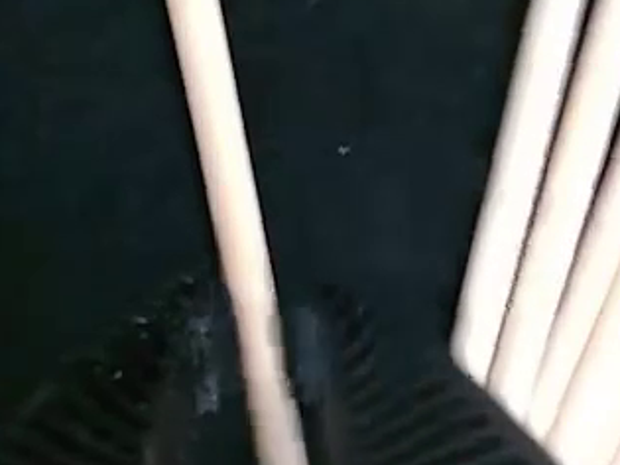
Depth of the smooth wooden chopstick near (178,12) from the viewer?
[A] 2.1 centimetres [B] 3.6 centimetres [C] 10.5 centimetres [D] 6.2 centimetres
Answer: [C]
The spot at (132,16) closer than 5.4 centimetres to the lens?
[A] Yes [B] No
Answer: [B]
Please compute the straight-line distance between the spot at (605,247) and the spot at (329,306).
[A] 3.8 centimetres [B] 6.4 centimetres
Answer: [A]
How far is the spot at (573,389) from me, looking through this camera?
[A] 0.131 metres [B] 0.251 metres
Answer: [A]
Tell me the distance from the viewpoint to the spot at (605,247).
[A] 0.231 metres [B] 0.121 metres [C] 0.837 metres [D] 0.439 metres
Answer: [B]
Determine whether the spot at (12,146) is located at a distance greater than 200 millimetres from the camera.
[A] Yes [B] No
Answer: [B]
